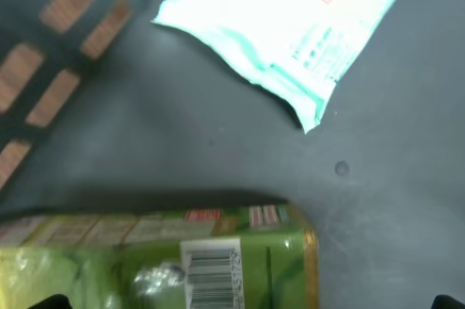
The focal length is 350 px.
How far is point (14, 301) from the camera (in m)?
0.117
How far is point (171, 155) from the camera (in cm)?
16.6
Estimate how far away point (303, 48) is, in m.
0.145
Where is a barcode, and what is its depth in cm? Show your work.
Pixel: (211, 256)
Edges: (186, 295), (242, 291)
Size in the image = sqrt((242 - 186)**2 + (295 - 291)**2) = 56 px
True size ~ 1.9 cm
Depth = focal length * true size / size in the image = 350 * 1.9 / 56 = 11.9 cm
